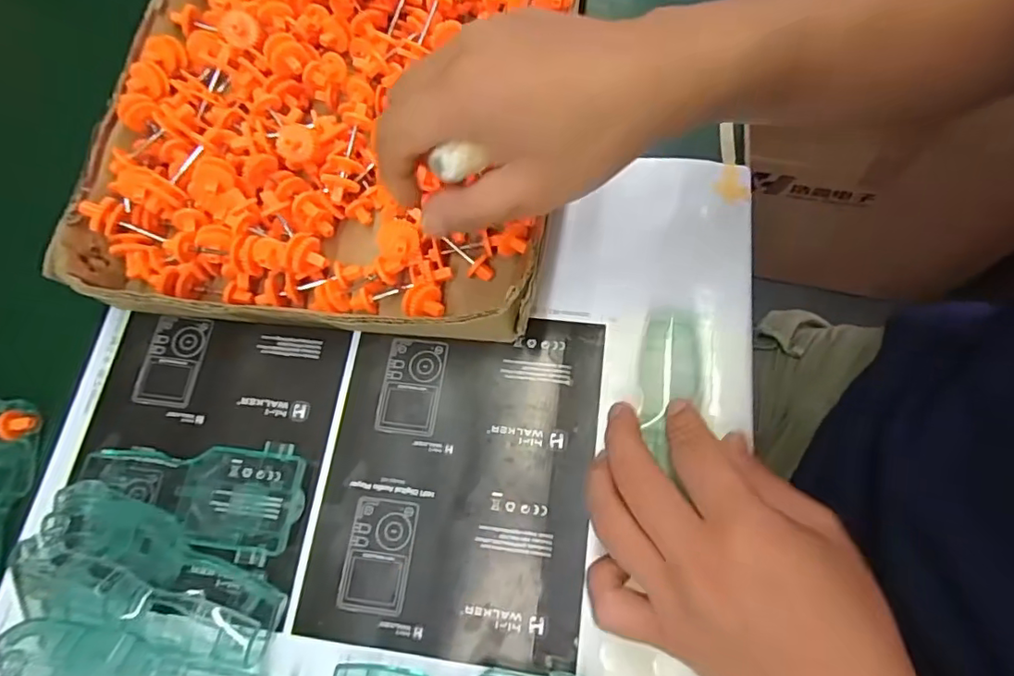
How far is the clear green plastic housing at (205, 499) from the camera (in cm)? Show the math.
Edges: (77, 477), (304, 473)
True span ~ 12.3 cm
Span in pixels = sqrt((304 - 77)**2 + (477 - 473)**2) = 227 px
Focal length ~ 560 px
Distance = focal length * true span / span in pixels = 560 * 12.3 / 227 = 30.3 cm
